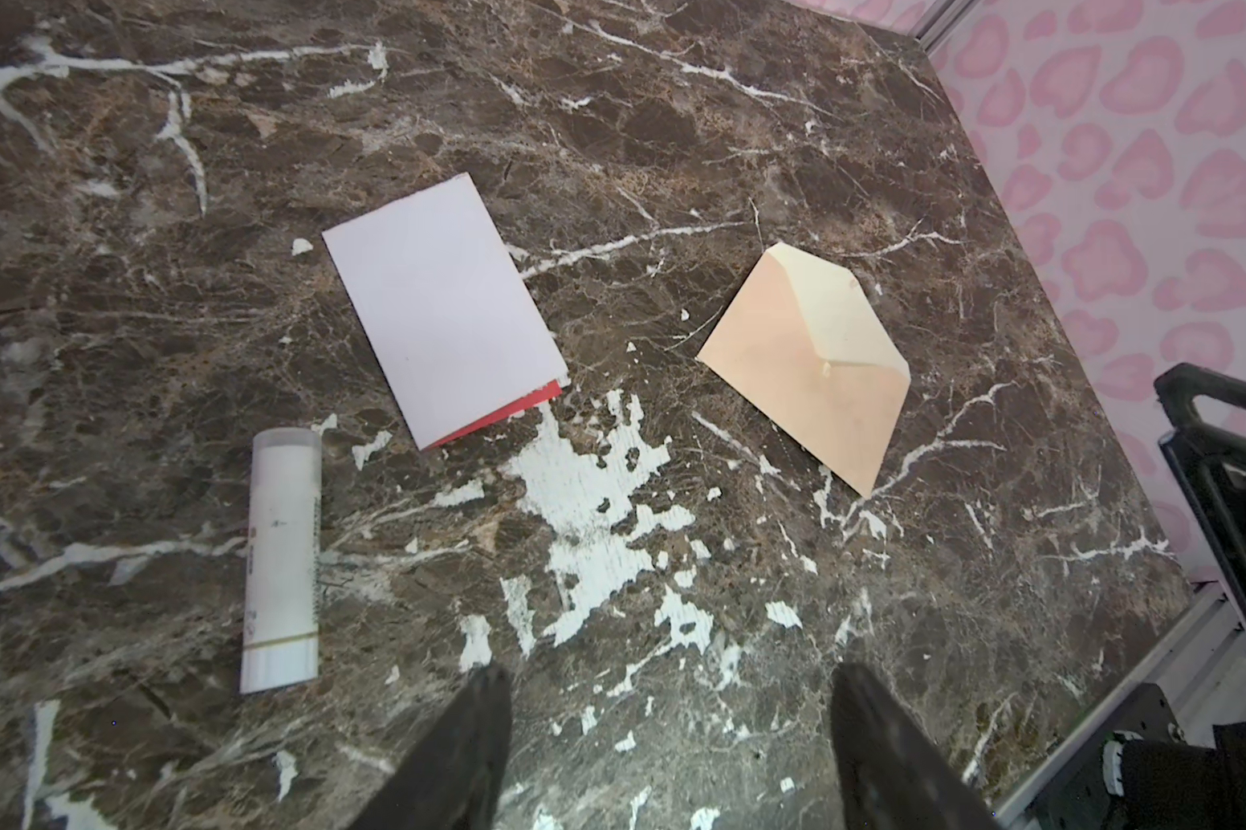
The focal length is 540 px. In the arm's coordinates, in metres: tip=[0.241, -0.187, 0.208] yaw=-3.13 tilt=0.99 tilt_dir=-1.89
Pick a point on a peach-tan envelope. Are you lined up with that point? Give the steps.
Peach-tan envelope: pixel (812, 359)
Spot straight below the gripper: (474, 673)
Gap right in the picture ≈ 0.210 m
Gap up in the picture ≈ 0.195 m
Picture right, in the arm's axes = (cos(yaw), sin(yaw)) = (cos(-3.13), sin(-3.13)) = (-1.000, -0.012)
Picture up, in the arm's axes = (-sin(yaw), cos(yaw)) = (0.012, -1.000)
Move = gap right * picture right + gap up * picture up = 0.210 * (-1.000, -0.012) + 0.195 * (0.012, -1.000) = (-0.208, -0.198) m
Goal = tip + move = (0.241, -0.187) + (-0.208, -0.198) = (0.033, -0.385) m
Length of the move = sqrt((-0.208)^2 + (-0.198)^2) = 0.287 m
Lined up (within 0.02 m)? 0.287 >= 0.02, so no
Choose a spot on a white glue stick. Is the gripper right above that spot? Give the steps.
White glue stick: pixel (282, 559)
Spot straight below the gripper: (474, 673)
Gap right in the picture ≈ -0.085 m
Gap up in the picture ≈ 0.040 m
Picture right, in the arm's axes = (cos(yaw), sin(yaw)) = (cos(-3.13), sin(-3.13)) = (-1.000, -0.012)
Picture up, in the arm's axes = (-sin(yaw), cos(yaw)) = (0.012, -1.000)
Move = gap right * picture right + gap up * picture up = -0.085 * (-1.000, -0.012) + 0.040 * (0.012, -1.000) = (0.085, -0.039) m
Goal = tip + move = (0.241, -0.187) + (0.085, -0.039) = (0.326, -0.226) m
Length of the move = sqrt(0.085^2 + (-0.039)^2) = 0.094 m
Lined up (within 0.02 m)? 0.094 >= 0.02, so no
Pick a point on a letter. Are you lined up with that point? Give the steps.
Letter: pixel (446, 312)
Spot straight below the gripper: (474, 673)
Gap right in the picture ≈ -0.042 m
Gap up in the picture ≈ 0.165 m
Picture right, in the arm's axes = (cos(yaw), sin(yaw)) = (cos(-3.13), sin(-3.13)) = (-1.000, -0.012)
Picture up, in the arm's axes = (-sin(yaw), cos(yaw)) = (0.012, -1.000)
Move = gap right * picture right + gap up * picture up = -0.042 * (-1.000, -0.012) + 0.165 * (0.012, -1.000) = (0.044, -0.164) m
Goal = tip + move = (0.241, -0.187) + (0.044, -0.164) = (0.285, -0.351) m
Length of the move = sqrt(0.044^2 + (-0.164)^2) = 0.170 m
Lined up (within 0.02 m)? 0.170 >= 0.02, so no
